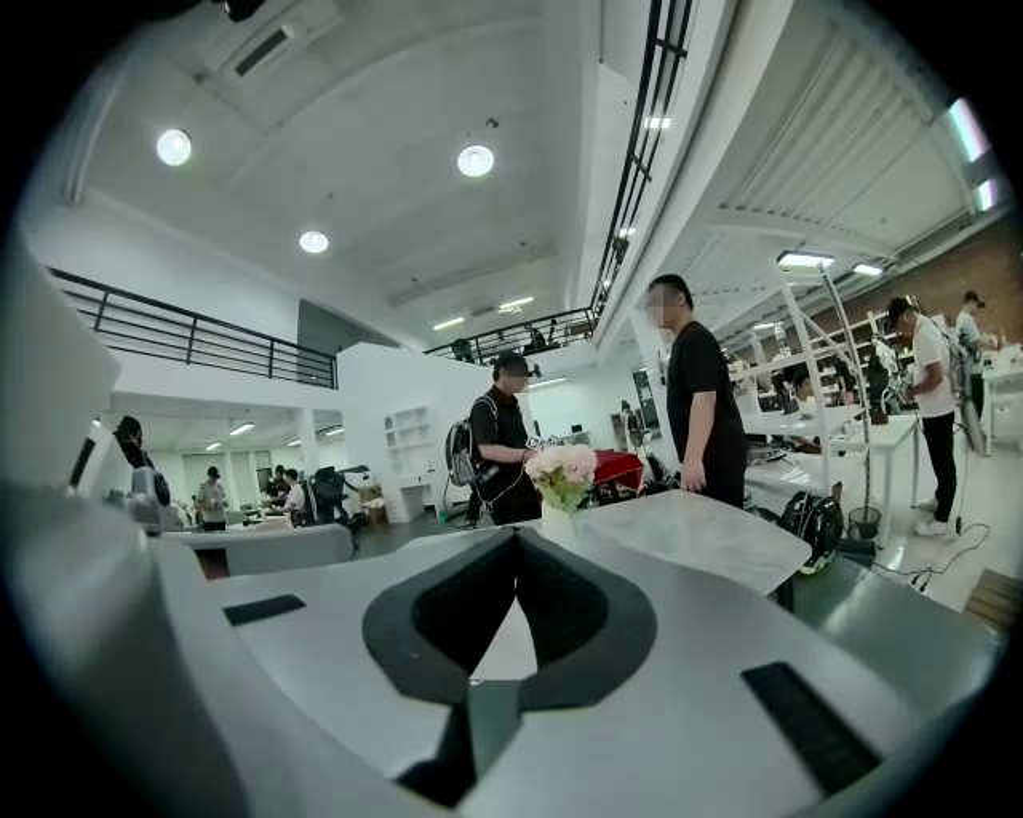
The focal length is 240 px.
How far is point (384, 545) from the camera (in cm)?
271.5
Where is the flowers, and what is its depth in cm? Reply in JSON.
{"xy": [563, 473], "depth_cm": 48.3}
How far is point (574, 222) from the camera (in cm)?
446.8
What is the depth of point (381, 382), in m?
4.33
